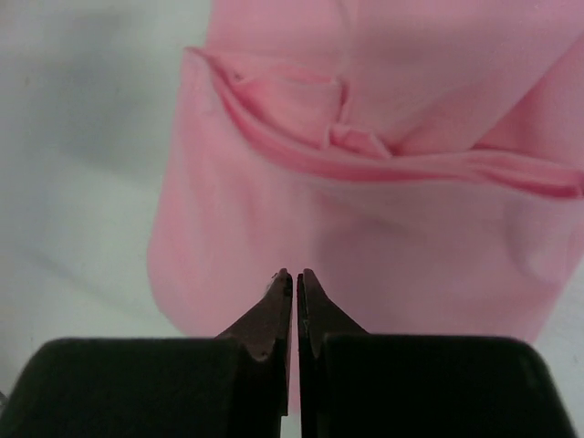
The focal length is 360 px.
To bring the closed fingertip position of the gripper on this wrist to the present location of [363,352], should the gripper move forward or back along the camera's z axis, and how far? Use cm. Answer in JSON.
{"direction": "back", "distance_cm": 11.5}

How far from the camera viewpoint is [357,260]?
19.3 cm

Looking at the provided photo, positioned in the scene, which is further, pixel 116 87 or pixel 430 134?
pixel 116 87

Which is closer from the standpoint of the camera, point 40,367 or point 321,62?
point 40,367

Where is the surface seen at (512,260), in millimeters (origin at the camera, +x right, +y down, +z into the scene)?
(97, 17, 159)

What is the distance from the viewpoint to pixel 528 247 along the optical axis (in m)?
0.155

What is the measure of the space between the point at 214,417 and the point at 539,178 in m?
0.165

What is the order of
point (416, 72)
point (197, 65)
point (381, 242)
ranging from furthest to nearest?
point (197, 65) > point (381, 242) > point (416, 72)

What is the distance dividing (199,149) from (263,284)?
0.317 ft

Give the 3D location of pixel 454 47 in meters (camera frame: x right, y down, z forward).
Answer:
(0.068, -0.074, 0.152)

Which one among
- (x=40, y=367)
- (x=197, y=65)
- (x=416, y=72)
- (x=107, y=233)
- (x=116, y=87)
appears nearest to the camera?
(x=40, y=367)

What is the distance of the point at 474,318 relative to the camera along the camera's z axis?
17.1 cm

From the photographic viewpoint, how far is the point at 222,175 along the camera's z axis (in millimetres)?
226

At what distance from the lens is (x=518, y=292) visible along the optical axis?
161 millimetres

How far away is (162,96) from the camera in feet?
0.830

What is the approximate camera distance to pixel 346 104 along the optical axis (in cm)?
17.9

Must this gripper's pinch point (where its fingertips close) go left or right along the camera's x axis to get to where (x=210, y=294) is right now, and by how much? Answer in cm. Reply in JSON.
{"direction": "left", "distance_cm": 5.7}

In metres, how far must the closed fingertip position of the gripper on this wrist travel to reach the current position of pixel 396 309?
0.070

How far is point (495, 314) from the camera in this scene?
0.167 m

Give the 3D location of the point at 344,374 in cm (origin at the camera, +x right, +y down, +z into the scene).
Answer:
(0.4, 1.4, 3.3)

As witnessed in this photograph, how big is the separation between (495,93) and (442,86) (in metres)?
0.021

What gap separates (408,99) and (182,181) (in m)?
0.158

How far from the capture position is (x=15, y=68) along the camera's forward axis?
1.124 ft

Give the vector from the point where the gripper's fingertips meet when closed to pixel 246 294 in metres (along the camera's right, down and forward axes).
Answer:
(-0.030, 0.024, 0.084)

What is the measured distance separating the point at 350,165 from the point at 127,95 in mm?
194

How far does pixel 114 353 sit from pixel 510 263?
0.556ft

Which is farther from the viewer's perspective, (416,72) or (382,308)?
(382,308)
